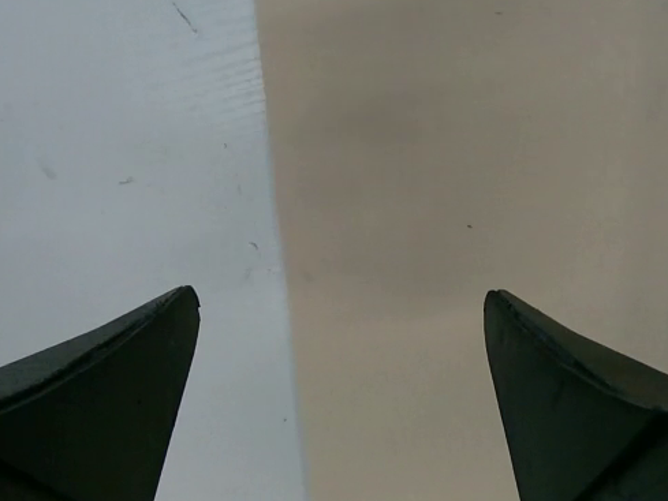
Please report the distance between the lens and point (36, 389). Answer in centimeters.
8.1

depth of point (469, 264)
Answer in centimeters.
27.6

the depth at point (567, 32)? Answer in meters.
0.231

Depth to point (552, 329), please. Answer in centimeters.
10.7

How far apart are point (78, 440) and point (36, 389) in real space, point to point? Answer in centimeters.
1.4

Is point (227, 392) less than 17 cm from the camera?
No.

